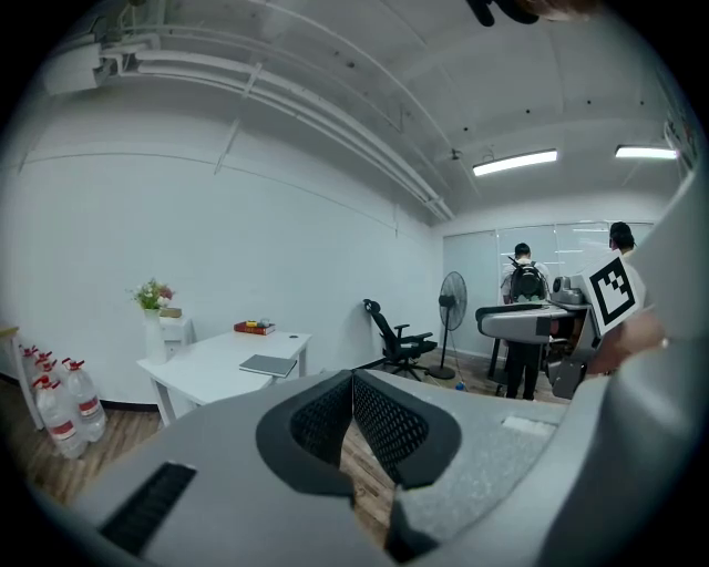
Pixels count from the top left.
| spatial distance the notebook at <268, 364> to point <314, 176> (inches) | 77 |
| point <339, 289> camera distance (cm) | 198 |
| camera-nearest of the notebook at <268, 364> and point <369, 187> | notebook at <268, 364> |
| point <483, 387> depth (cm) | 167 |
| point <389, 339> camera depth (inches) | 80 |
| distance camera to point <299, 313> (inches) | 65 |
